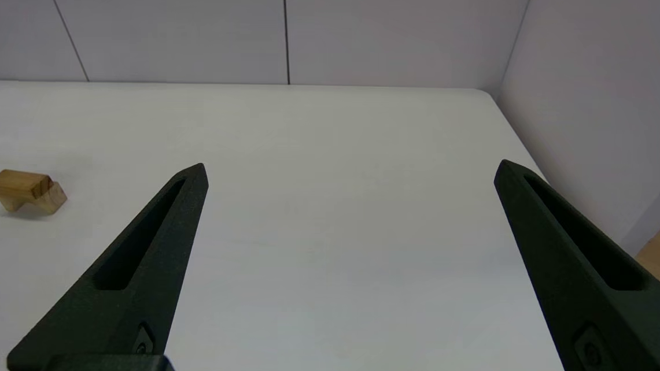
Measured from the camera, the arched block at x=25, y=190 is 15.2 inches away.
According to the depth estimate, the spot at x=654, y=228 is 14.8 inches from the camera.
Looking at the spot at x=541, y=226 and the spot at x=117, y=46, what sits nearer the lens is the spot at x=541, y=226.
